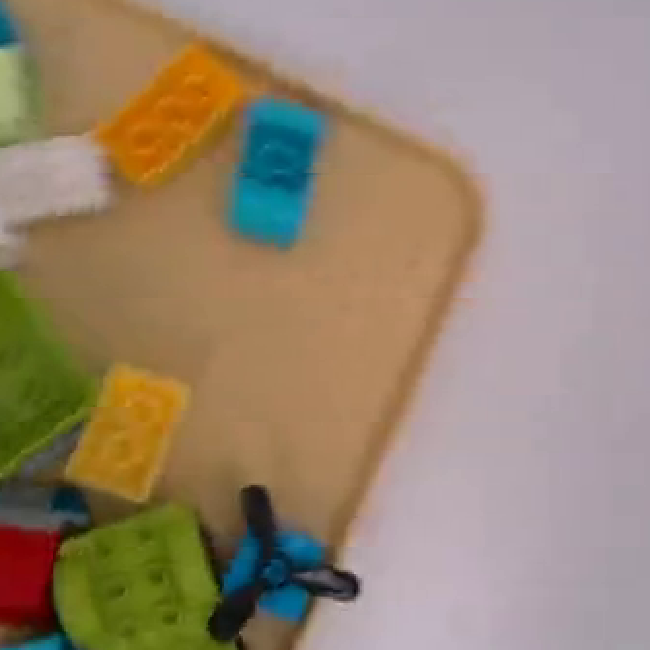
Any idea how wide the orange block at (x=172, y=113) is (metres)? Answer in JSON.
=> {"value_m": 0.034}
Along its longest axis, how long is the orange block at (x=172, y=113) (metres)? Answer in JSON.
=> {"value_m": 0.067}
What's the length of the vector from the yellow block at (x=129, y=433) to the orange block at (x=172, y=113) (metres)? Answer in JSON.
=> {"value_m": 0.137}
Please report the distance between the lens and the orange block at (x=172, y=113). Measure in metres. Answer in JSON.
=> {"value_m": 0.324}
